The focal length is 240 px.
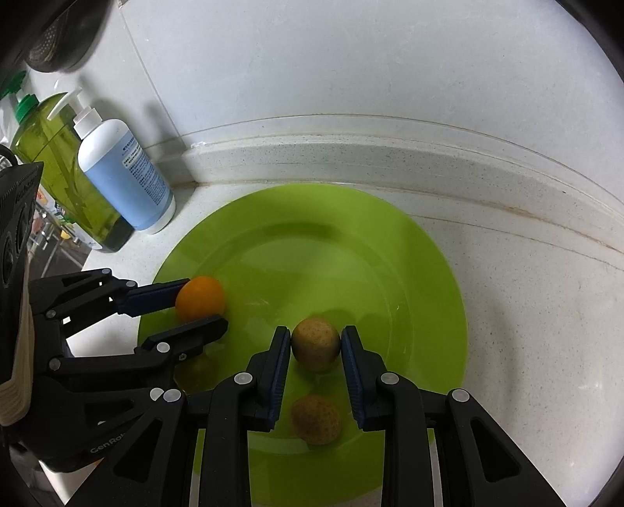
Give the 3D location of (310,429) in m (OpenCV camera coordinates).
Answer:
(-0.003, 0.077, 0.097)

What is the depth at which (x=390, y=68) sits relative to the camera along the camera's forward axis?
0.117 meters

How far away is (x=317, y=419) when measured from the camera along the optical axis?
9.8 cm

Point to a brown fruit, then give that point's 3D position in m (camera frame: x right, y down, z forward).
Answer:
(315,348), at (0.000, 0.039, 0.113)

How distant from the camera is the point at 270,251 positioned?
0.575 ft

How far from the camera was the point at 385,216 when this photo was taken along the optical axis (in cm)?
15.9

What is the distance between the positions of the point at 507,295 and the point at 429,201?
103 millimetres

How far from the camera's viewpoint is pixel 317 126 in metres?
0.175

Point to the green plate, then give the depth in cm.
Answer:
(390,253), 15.1 cm

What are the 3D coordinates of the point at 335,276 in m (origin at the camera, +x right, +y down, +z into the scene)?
(0.013, 0.005, 0.158)

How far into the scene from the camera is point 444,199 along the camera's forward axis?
0.185 metres

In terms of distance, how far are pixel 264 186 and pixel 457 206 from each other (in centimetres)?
18.4

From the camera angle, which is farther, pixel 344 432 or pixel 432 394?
pixel 344 432

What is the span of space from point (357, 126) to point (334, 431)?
0.675ft

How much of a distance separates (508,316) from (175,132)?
35.1 cm

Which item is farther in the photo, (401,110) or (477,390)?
(401,110)

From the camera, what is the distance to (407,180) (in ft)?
0.613

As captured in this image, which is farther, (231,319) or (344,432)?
(231,319)

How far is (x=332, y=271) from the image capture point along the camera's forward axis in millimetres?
160
